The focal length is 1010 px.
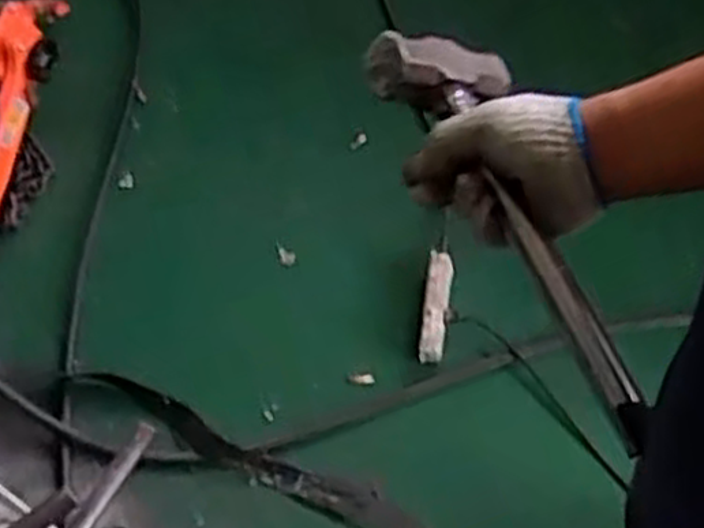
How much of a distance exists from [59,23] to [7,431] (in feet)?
2.358

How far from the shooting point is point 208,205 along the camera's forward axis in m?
1.791

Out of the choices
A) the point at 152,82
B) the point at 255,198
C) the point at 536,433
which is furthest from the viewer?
the point at 152,82

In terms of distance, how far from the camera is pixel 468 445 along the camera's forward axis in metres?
1.475

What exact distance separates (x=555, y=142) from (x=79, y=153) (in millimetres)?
1422

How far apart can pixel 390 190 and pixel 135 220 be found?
436mm

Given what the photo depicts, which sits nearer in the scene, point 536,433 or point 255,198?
point 536,433

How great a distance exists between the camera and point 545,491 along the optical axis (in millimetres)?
1415

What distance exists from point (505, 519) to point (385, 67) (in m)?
0.925

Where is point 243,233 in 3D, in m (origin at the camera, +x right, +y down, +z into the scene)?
(-0.183, -0.051, 1.790)

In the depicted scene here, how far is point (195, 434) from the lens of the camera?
5.087ft

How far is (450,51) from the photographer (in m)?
0.697

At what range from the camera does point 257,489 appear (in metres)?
1.525

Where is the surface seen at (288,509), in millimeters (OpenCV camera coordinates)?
(-92, 364, 1506)

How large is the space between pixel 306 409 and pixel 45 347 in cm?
47.2

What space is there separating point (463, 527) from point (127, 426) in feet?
1.826

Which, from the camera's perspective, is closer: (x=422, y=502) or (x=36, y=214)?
(x=422, y=502)

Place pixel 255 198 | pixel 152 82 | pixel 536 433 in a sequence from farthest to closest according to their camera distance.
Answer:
pixel 152 82 > pixel 255 198 > pixel 536 433

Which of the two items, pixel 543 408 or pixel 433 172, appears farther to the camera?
pixel 543 408

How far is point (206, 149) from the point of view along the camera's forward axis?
1946 mm

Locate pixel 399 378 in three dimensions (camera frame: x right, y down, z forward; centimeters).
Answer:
(7.4, 17.9, 156.5)

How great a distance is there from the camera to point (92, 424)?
5.341ft

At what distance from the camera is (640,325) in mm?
1497
